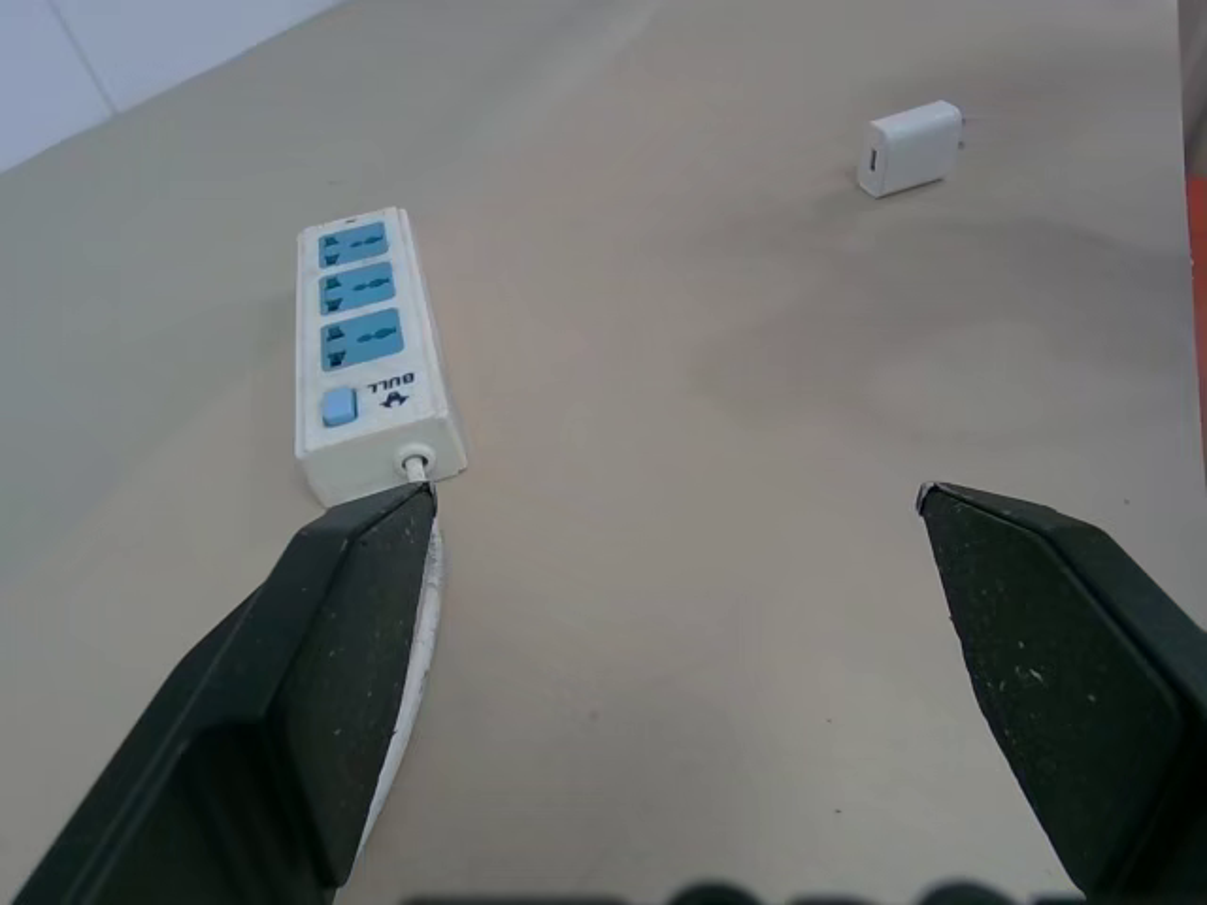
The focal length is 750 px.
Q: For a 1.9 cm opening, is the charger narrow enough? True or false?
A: false
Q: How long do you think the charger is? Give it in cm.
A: 5.2 cm
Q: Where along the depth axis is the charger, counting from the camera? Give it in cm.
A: 36.2 cm
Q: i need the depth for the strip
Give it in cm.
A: 27.2 cm
